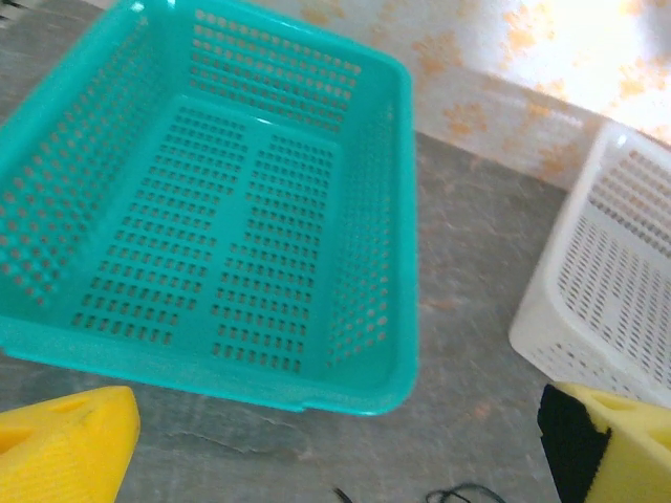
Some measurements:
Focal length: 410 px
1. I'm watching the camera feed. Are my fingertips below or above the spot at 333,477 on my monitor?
Above
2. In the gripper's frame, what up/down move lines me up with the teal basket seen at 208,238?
7.1 centimetres down
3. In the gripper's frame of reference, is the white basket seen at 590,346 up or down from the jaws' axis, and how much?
11.3 centimetres down
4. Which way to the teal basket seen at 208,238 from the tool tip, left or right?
Left
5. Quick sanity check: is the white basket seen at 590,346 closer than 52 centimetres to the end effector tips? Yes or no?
Yes
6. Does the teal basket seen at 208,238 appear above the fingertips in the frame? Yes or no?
Yes
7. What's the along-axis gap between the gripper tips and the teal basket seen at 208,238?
25.3 centimetres
